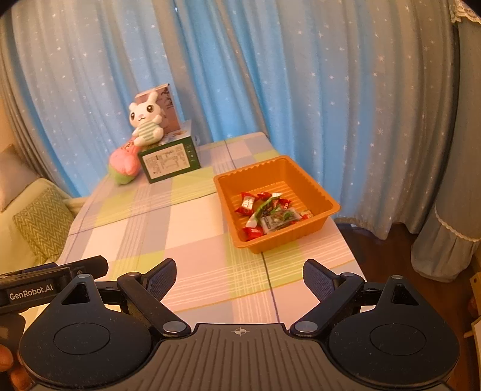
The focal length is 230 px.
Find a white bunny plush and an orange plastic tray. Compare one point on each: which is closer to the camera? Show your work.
White bunny plush: pixel (146, 115), depth: about 68.8 cm
Orange plastic tray: pixel (279, 174), depth: about 62.0 cm
Depths: 62.0 < 68.8
Closer: orange plastic tray
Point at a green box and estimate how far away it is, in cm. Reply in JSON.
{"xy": [173, 156], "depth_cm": 74.6}
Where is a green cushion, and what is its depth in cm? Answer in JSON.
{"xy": [47, 223], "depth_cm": 104.8}
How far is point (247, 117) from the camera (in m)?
0.981
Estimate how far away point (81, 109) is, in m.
0.984
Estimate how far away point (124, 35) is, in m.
0.707
